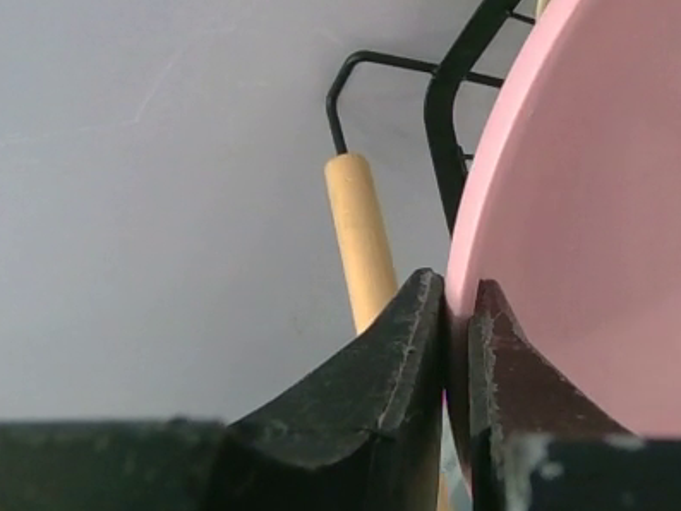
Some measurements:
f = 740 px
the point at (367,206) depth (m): 0.29
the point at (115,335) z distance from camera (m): 0.39
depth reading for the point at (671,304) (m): 0.17
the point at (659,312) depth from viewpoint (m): 0.17
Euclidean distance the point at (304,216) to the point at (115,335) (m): 0.11
